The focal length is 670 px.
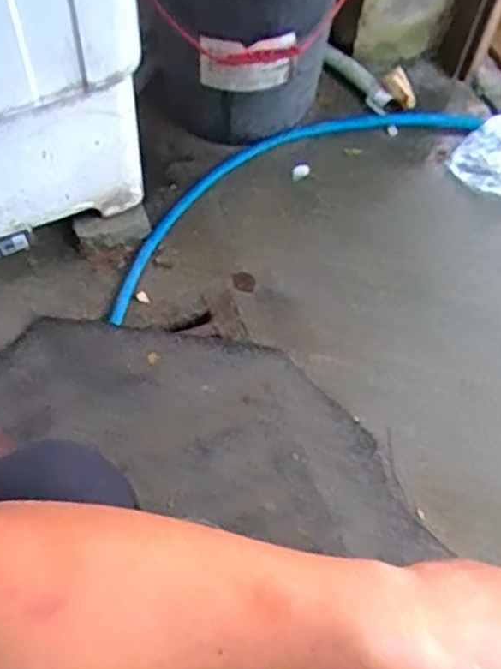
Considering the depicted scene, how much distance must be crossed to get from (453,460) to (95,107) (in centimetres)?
68.5

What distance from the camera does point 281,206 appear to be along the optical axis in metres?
1.16

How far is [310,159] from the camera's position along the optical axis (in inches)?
47.59

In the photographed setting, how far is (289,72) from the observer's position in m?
1.08

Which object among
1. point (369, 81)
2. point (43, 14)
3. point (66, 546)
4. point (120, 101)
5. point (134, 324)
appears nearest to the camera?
point (66, 546)

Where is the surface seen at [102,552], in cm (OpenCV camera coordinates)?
(-6.5, 9.6, 27.9)

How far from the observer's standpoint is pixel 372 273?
1.11 meters

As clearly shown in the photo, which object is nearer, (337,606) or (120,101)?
(337,606)

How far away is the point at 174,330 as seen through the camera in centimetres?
105.0

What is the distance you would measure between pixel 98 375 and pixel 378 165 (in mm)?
604

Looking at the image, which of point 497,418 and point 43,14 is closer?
point 43,14

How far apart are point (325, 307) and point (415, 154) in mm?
336

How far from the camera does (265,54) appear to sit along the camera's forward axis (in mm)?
1031

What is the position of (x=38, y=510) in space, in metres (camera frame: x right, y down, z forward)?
(-0.100, 0.083, 0.299)

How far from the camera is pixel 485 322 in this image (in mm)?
1072

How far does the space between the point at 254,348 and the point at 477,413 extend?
0.33 metres

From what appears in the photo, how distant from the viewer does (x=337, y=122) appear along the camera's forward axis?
4.108ft

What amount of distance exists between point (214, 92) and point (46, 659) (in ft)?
3.28

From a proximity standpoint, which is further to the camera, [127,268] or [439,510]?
[127,268]

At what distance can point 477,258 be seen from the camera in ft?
3.71

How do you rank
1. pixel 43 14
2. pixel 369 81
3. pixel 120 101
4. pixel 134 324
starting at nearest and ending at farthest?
1. pixel 43 14
2. pixel 120 101
3. pixel 134 324
4. pixel 369 81

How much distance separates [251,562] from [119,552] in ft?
0.21

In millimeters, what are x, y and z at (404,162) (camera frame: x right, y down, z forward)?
(253, -283, 1224)
